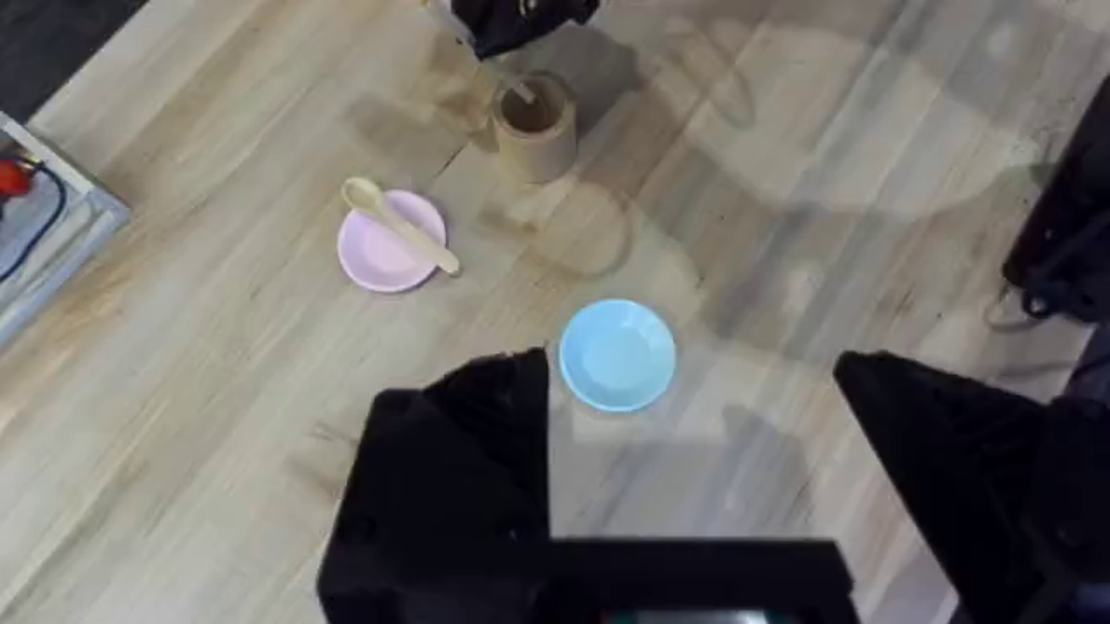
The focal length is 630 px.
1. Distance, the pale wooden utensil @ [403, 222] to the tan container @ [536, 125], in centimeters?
12.3 centimeters
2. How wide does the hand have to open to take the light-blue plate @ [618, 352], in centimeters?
7.9 centimeters
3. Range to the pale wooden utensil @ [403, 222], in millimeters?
459 millimeters
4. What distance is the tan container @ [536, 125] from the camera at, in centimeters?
47.2 centimeters
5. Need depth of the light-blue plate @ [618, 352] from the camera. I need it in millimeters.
437 millimeters
